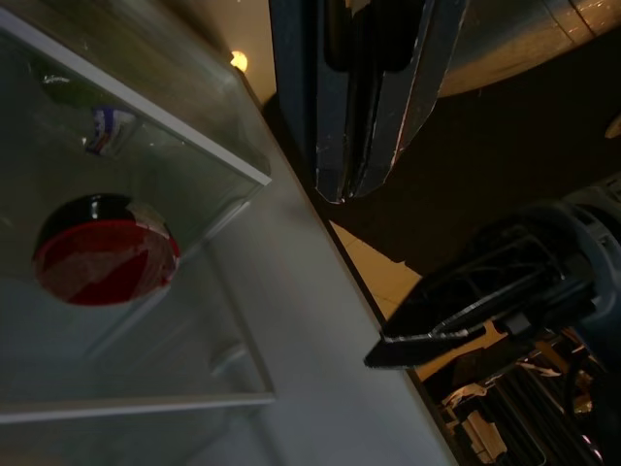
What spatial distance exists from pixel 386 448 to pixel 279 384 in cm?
12.0

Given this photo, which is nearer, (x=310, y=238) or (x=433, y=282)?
(x=433, y=282)

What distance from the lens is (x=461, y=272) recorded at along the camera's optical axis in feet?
0.506

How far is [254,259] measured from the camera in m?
0.455

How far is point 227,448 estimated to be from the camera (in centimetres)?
40.0

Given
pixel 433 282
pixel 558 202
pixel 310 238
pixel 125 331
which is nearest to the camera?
pixel 433 282

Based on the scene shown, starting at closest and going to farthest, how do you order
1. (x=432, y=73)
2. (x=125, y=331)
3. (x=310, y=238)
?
(x=432, y=73) → (x=310, y=238) → (x=125, y=331)

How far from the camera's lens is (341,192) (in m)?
0.101

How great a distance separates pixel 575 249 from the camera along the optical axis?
16.2 centimetres

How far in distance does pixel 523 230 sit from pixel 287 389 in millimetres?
287

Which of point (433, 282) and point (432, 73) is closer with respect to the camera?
point (432, 73)

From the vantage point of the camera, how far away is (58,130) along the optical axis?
0.450 meters

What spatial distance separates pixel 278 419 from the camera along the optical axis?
1.241ft

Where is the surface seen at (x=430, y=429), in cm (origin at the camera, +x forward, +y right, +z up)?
(30.8, 9.6, -15.3)

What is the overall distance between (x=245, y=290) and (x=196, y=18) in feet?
1.433

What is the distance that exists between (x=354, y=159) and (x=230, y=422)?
0.393 metres

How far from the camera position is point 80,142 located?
465 mm

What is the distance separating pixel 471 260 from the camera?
160mm

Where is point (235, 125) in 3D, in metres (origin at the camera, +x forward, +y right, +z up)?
(0.500, -0.098, 0.149)

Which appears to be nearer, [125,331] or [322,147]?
[322,147]

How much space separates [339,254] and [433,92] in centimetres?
33.4

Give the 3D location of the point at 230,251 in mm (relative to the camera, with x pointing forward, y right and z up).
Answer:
(479, -100, -15)
